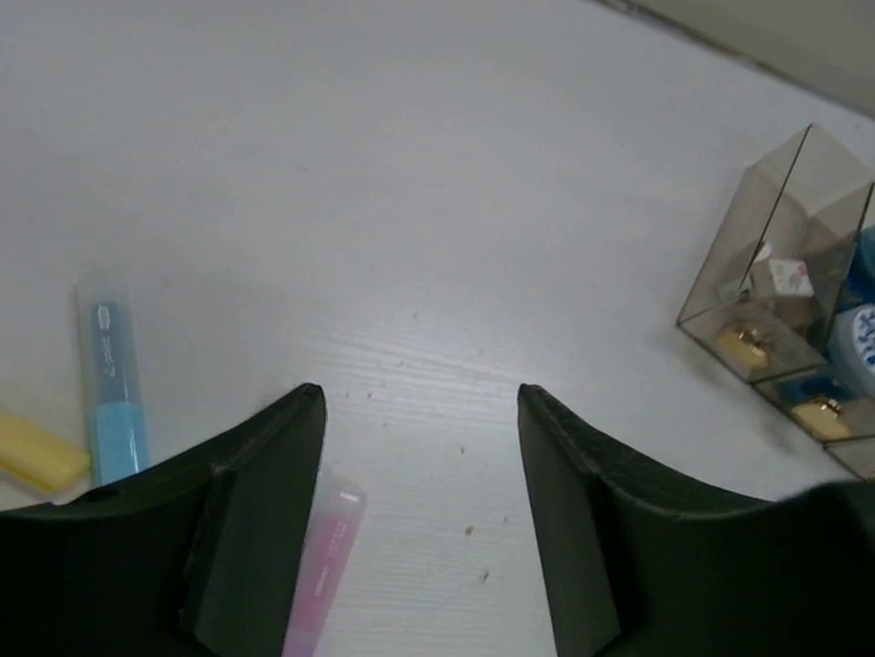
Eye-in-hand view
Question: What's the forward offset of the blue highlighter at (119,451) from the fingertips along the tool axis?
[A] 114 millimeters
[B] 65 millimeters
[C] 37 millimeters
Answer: [C]

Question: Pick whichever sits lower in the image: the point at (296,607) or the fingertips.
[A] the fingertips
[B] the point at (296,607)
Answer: [B]

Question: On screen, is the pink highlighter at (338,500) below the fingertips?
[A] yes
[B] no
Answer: [A]

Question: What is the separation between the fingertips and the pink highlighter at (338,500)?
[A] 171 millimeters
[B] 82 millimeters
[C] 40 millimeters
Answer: [A]

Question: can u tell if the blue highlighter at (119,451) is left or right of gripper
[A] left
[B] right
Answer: [A]

